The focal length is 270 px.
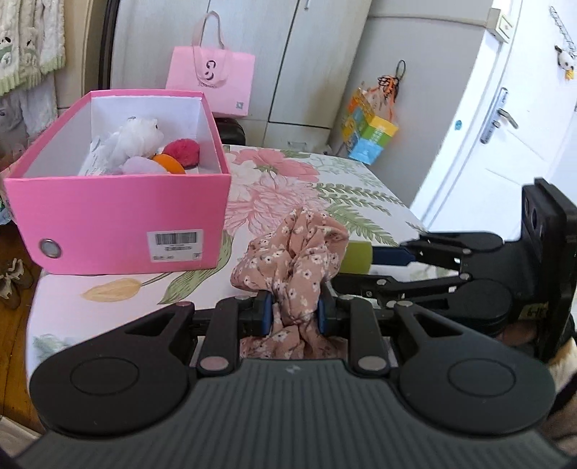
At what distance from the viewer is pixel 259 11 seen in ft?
2.66

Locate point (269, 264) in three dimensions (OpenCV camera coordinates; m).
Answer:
(-0.011, 0.021, 0.131)

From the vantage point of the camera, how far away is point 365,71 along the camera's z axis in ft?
3.48

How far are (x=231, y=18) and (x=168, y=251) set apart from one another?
1.00 m

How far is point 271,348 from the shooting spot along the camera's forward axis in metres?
0.11

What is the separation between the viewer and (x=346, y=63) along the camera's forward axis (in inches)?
43.08

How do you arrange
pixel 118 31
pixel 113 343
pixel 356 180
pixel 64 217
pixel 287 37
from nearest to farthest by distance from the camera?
pixel 113 343, pixel 64 217, pixel 356 180, pixel 118 31, pixel 287 37

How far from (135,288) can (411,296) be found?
23.6 cm

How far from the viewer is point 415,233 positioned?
43.7 cm

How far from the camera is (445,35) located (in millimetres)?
631

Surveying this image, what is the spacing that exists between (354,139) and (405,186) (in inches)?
10.11

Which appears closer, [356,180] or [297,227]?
[297,227]

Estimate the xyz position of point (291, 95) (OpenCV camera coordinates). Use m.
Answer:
(0.000, -0.573, 1.118)

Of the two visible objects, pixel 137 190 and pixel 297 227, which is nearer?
pixel 297 227

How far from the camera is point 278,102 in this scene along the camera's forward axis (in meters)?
1.12

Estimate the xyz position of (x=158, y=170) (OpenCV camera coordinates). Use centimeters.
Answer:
(-15.5, -6.1, 28.2)

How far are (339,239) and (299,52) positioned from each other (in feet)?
3.68

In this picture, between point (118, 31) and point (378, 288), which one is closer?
point (378, 288)

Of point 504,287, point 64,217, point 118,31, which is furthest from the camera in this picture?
point 118,31

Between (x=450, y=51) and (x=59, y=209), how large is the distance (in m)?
1.01

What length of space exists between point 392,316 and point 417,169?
0.85 meters

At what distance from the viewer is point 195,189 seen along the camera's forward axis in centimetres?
19.8

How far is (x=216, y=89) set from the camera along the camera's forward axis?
860 millimetres
